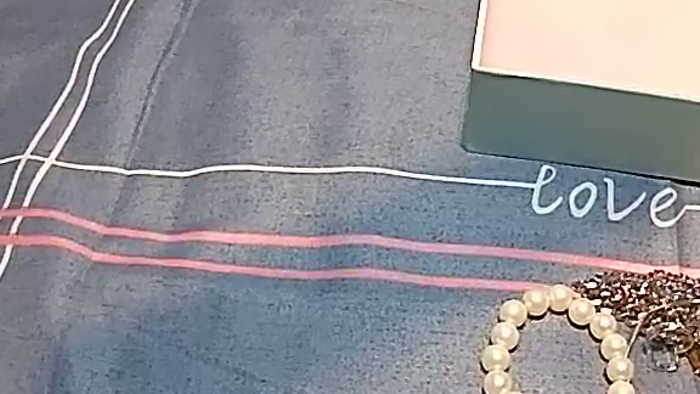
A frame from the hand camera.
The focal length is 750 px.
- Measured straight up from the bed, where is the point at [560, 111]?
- It's 2.8 centimeters up.
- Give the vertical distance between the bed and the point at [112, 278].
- It's 0.0 centimeters up.
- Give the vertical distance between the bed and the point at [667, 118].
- It's 3.0 centimeters up.
